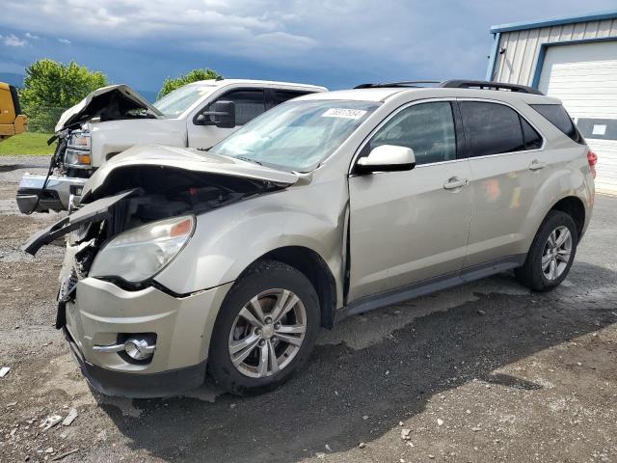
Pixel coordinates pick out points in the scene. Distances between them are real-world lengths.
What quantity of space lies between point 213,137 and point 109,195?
3.91 metres

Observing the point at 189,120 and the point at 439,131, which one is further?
the point at 189,120

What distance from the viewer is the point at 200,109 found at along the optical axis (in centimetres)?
670

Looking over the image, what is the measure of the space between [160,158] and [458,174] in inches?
84.1

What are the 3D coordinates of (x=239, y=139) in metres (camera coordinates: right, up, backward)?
(-0.55, 0.73, -3.95)

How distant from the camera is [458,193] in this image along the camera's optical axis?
3.65m

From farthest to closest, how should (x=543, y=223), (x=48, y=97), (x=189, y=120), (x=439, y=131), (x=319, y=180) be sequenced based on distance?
(x=48, y=97)
(x=189, y=120)
(x=543, y=223)
(x=439, y=131)
(x=319, y=180)

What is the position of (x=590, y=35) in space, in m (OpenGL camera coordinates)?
(6.92, 4.81, -12.20)

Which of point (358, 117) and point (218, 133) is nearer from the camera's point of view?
point (358, 117)

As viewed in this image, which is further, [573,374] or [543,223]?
[543,223]

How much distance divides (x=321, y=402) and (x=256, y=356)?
1.52 ft

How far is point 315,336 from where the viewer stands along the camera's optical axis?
308 centimetres

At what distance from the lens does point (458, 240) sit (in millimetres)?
3754

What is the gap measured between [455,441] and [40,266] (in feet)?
13.8

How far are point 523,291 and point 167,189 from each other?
3470 mm

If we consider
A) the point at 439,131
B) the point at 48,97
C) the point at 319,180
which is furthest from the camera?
the point at 48,97

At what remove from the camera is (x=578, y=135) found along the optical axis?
475 centimetres

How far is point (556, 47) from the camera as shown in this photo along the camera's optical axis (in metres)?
13.3

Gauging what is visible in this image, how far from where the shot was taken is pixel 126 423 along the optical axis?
8.76ft

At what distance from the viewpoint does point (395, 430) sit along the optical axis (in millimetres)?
2676

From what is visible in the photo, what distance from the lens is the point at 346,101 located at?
12.0 feet

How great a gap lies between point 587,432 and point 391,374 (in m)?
1.12

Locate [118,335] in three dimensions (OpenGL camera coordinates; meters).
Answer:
(-0.95, -0.52, -2.49)
